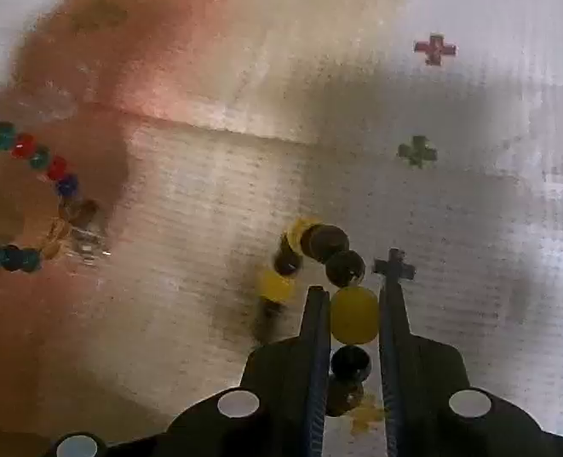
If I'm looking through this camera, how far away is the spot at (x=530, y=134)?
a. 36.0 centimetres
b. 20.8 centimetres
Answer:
b.
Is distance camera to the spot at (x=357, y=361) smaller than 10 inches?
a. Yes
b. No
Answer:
a.
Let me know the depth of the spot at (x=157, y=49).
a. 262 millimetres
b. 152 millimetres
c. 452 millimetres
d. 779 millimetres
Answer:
a.
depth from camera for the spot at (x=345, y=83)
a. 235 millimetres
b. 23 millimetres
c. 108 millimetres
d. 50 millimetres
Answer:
a.
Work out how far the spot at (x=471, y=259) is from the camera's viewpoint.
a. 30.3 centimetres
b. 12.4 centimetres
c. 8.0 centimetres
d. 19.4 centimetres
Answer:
d.
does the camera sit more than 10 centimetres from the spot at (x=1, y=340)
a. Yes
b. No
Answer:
a.
